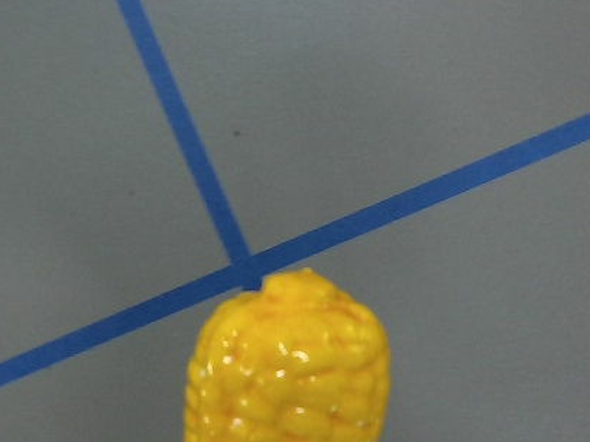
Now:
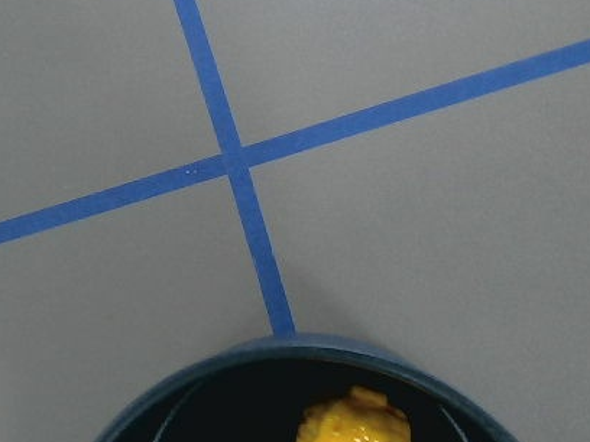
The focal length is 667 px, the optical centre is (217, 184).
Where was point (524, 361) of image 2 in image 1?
out of view
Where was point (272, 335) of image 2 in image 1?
out of view
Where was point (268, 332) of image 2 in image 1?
out of view
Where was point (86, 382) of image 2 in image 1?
out of view
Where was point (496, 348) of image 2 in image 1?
out of view
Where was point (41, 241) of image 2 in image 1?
out of view
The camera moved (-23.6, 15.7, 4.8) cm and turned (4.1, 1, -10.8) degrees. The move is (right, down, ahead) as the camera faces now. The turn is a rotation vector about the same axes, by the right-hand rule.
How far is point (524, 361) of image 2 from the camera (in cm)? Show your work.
In image 1: out of view, so can't triangulate
Depth ≈ 28.3 cm
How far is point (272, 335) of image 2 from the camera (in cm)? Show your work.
In image 1: out of view, so can't triangulate
Depth ≈ 29.4 cm
